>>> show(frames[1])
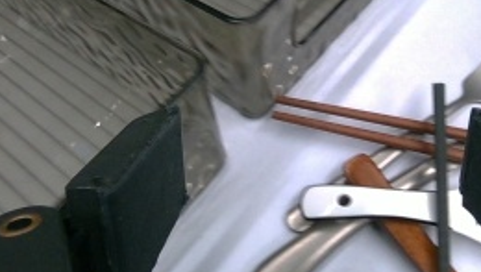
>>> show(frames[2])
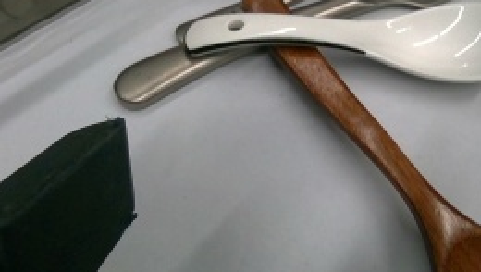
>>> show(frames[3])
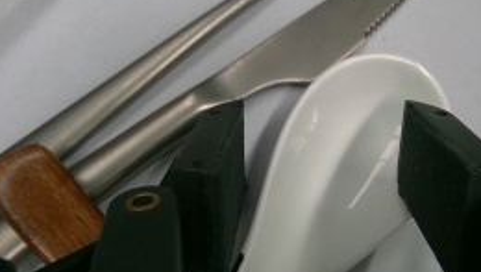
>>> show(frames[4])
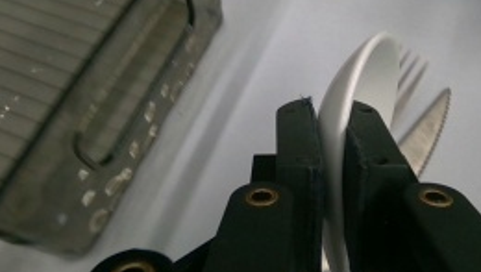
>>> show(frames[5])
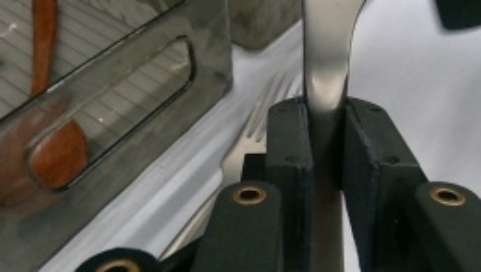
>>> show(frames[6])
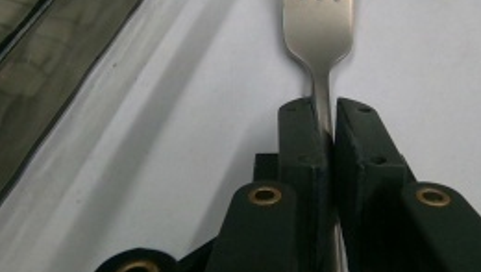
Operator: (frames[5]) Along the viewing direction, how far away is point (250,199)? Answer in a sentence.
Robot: The distance from the camera to point (250,199) is 0.067 meters.
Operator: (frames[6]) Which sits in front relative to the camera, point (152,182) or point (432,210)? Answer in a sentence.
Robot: Out of point (152,182) and point (432,210), closest to the camera is point (432,210).
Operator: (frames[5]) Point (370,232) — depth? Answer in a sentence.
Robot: In camera coordinates, point (370,232) has a depth of 0.073 meters.
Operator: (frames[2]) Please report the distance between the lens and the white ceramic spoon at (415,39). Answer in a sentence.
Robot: Seen from the camera, the white ceramic spoon at (415,39) lies at a depth of 0.152 meters.
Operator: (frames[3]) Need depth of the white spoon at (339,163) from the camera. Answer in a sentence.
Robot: The z-distance from the camera to the white spoon at (339,163) is 0.097 meters.
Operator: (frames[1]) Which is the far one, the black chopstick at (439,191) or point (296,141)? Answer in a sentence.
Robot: Between the black chopstick at (439,191) and point (296,141), the object deeper in the scene is point (296,141).
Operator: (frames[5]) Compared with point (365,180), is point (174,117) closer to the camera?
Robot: No.
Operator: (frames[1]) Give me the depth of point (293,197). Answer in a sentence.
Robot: The z-distance from the camera to point (293,197) is 0.206 meters.
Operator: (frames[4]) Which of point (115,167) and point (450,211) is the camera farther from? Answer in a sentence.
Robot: As for point (115,167) and point (450,211), the farther away is point (115,167).
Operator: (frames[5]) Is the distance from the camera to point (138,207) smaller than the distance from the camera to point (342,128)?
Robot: No.
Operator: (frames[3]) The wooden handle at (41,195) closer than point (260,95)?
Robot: Yes.
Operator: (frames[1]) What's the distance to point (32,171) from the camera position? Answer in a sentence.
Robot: The camera depth at point (32,171) is 0.230 meters.
